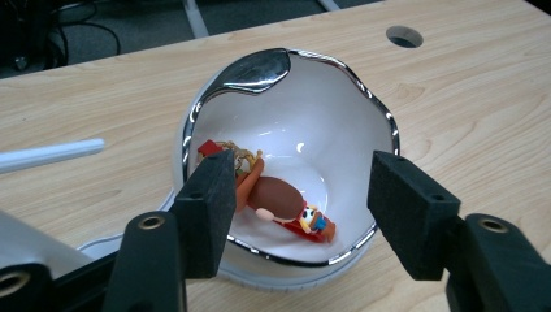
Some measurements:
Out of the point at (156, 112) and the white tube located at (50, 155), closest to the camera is the white tube located at (50, 155).
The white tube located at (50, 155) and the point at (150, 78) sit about 21 cm from each other.
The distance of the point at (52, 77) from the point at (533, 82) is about 55 cm.
